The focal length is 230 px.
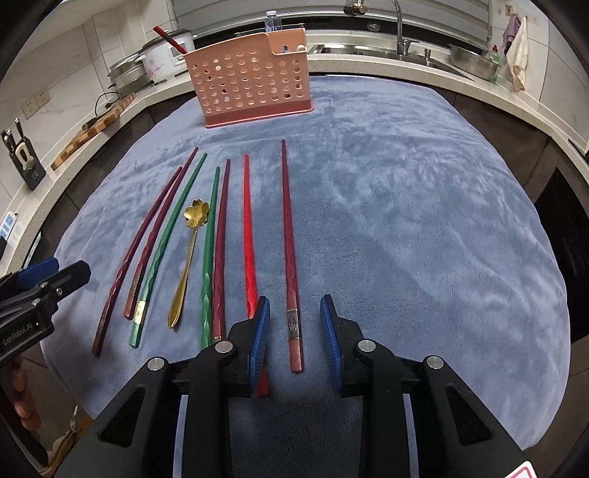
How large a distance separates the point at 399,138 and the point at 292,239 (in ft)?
0.636

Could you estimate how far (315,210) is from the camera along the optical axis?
0.187 metres

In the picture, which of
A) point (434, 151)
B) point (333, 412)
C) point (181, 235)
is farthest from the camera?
point (434, 151)

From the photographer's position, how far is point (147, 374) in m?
0.057

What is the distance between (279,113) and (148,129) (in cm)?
63.3

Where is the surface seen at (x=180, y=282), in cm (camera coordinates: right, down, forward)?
(-9.1, 2.8, 16.3)

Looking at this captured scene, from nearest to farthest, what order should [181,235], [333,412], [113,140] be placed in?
[333,412] < [181,235] < [113,140]

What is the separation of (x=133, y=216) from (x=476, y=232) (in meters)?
0.356

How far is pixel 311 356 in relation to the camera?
0.405ft

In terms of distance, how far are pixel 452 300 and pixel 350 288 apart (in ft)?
0.246

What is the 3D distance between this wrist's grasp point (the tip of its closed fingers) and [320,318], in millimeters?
18

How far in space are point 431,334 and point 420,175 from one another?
0.155 m

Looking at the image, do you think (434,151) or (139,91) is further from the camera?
(139,91)

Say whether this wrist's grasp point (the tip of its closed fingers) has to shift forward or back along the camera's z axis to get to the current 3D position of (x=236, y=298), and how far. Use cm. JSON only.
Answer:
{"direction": "forward", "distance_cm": 2.2}

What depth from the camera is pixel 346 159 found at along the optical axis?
22.1 cm

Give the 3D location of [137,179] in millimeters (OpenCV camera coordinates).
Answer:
(-231, -99, 264)

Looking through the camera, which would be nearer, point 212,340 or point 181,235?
point 212,340

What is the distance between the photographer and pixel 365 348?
75 millimetres

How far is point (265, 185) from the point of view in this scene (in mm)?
213

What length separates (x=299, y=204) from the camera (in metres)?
0.193

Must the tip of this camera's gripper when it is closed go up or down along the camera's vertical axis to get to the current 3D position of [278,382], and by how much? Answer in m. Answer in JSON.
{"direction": "down", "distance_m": 0.043}

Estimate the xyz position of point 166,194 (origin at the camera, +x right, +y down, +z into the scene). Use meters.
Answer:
(-0.151, -0.062, 0.231)

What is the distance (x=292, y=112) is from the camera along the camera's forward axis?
31.4cm

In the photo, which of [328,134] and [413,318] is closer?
[413,318]

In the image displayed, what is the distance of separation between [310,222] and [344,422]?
0.476 ft

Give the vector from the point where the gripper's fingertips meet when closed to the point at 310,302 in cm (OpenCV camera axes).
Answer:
(0.8, -0.1, 1.4)

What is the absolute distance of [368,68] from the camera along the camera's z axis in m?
0.438
